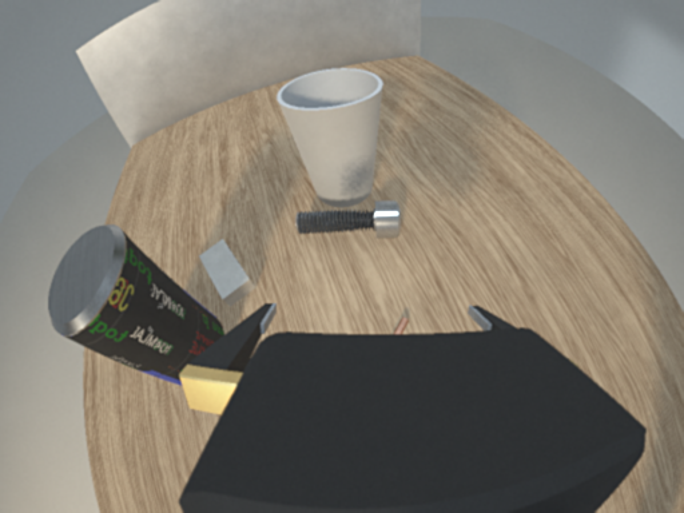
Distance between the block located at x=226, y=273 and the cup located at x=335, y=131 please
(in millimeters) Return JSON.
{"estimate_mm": 139}
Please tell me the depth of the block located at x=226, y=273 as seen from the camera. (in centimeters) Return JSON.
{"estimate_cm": 22.2}
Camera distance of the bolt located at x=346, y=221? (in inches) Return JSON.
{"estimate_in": 9.0}
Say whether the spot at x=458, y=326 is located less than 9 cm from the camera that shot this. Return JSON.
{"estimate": false}
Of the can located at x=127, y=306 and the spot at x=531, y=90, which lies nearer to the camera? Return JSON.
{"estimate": "can located at x=127, y=306"}
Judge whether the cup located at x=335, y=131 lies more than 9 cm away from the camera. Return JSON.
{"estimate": true}
